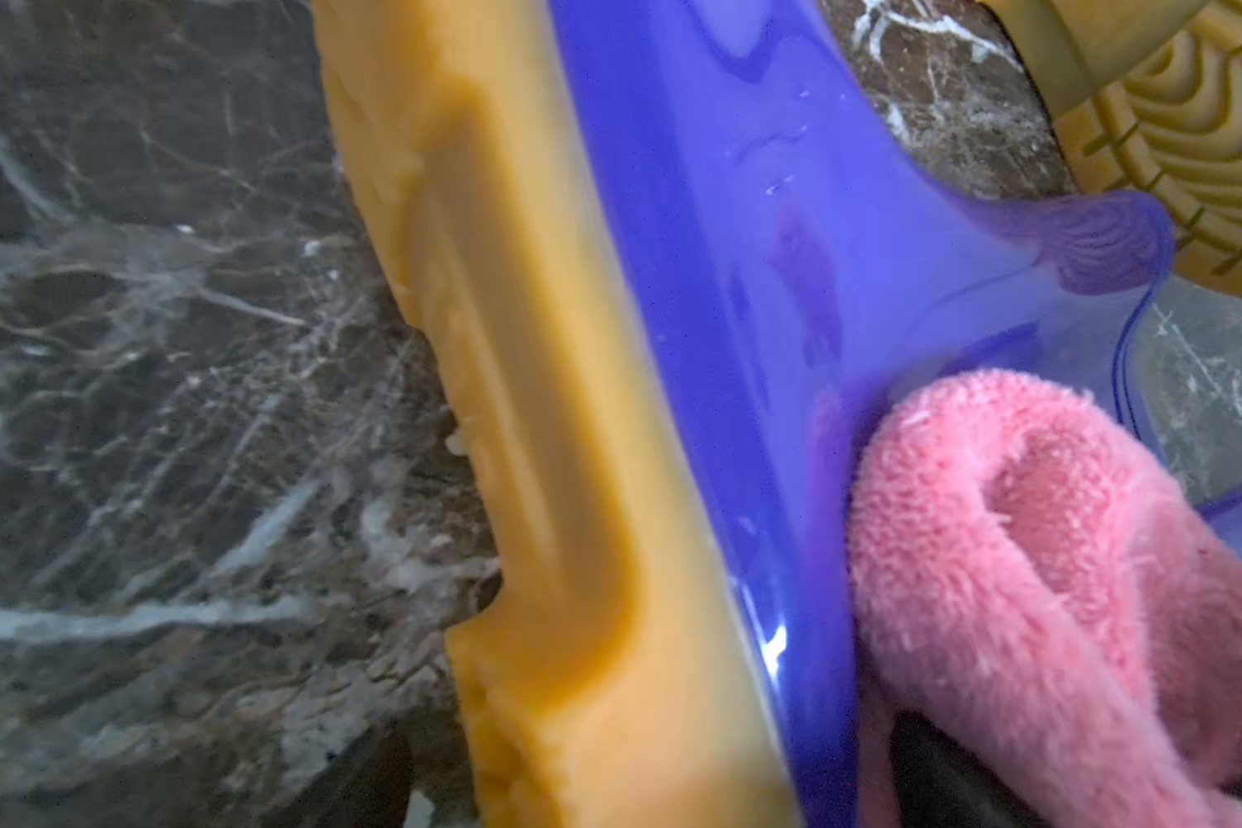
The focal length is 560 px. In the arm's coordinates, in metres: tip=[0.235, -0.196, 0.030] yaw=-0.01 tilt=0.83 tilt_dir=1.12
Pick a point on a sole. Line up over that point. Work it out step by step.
Sole: pixel (1240, 82)
Spot straight below the gripper: (601, 722)
Error right in the picture ≈ 0.213 m
Error up in the picture ≈ 0.186 m
Picture right, in the arm's axes = (cos(yaw), sin(yaw)) = (cos(-0.01), sin(-0.01)) = (1.000, -0.010)
Picture up, in the arm's axes = (-sin(yaw), cos(yaw)) = (0.010, 1.000)
Move = error right × picture right + error up × picture up = 0.213 × (1.000, -0.010) + 0.186 × (0.010, 1.000) = (0.215, 0.184) m
Target = tip + move = (0.235, -0.196) + (0.215, 0.184) = (0.450, -0.012) m
Length of the move = √(0.215² + 0.184²) = 0.283 m
Already lined up (within 0.02 m)? 0.283 ≥ 0.02, so no
